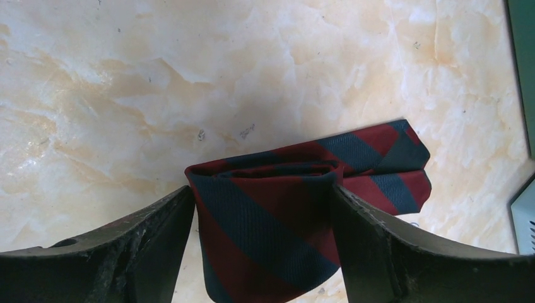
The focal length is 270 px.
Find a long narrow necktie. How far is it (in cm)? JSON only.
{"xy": [262, 190], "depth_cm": 13.0}
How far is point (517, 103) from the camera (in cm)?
25.9
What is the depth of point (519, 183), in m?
0.311
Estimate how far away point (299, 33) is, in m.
0.150
